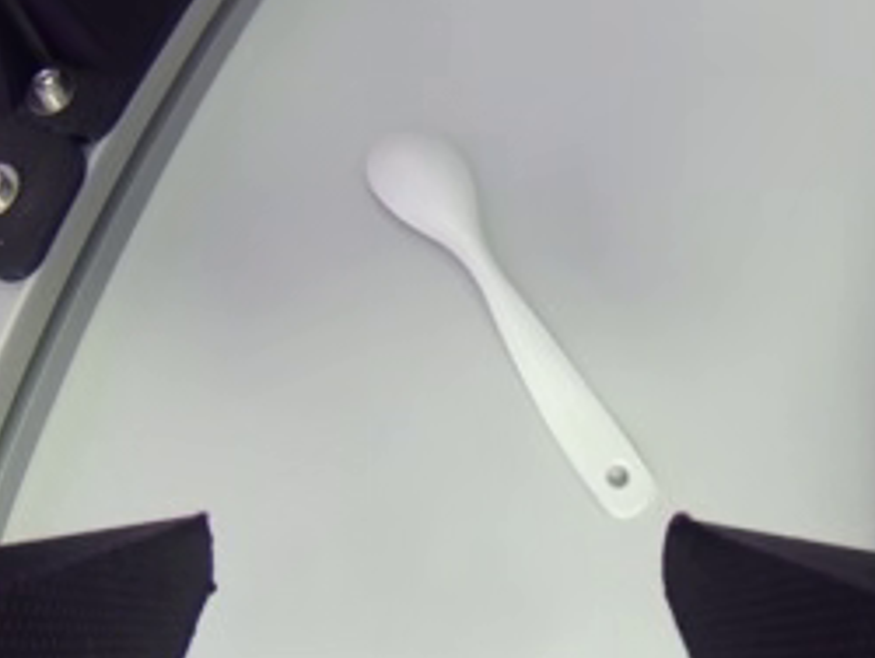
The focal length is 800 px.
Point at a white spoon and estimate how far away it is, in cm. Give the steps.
Position in the image: (421, 176)
Endpoints: (390, 137), (651, 498)
Size in pixels = sqrt((651 - 390)**2 + (498 - 137)**2) = 445 px
Actual size ~ 13.1 cm
Distance from the camera = focal length * actual size / size in pixels = 800 * 13.1 / 445 = 23.6 cm
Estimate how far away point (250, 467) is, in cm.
21.0
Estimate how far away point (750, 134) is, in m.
0.25
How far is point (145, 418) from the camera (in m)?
0.21
